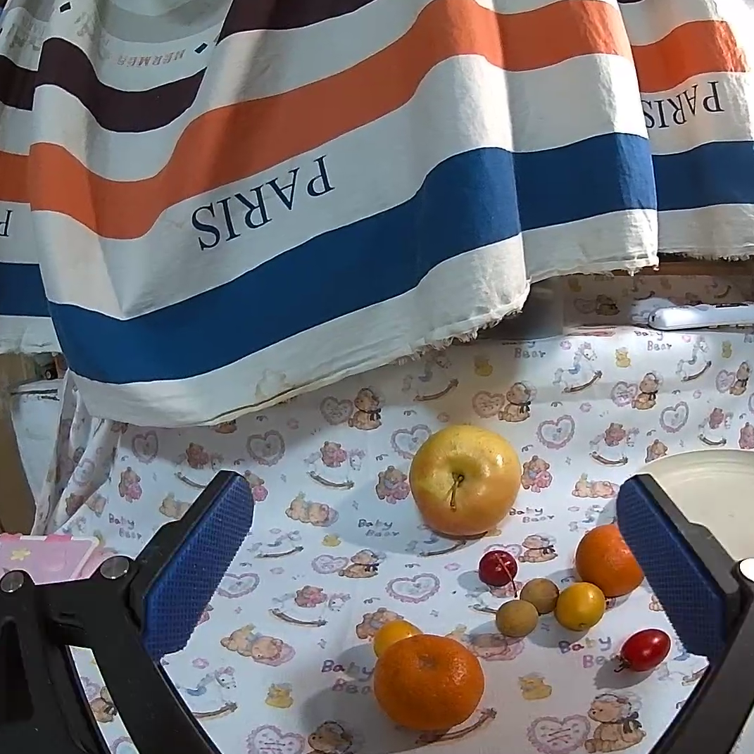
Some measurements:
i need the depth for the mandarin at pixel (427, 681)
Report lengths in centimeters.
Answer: About 14.3 cm
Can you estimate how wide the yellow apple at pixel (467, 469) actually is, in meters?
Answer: About 0.084 m
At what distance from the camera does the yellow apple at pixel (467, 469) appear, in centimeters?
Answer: About 31.7 cm
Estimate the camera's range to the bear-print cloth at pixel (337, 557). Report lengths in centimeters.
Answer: About 30.5 cm
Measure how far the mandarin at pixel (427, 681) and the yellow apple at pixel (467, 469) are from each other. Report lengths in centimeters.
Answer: About 18.3 cm
